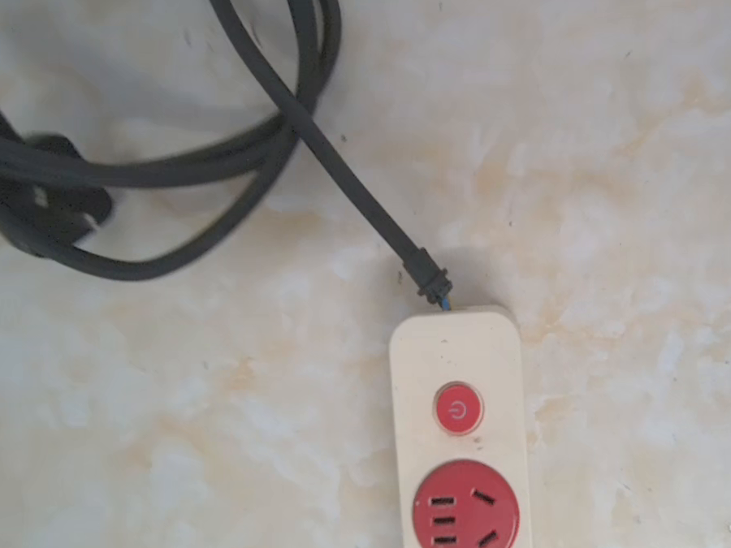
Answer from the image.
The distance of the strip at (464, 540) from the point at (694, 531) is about 9.1 cm.
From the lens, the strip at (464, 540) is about 17.9 cm away.
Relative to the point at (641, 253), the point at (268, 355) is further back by 3.4 cm.
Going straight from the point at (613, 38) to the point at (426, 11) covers 7.0 cm.
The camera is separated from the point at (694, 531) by 18.6 cm.
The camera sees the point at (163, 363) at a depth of 23.3 cm.
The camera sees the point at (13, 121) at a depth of 24.5 cm.
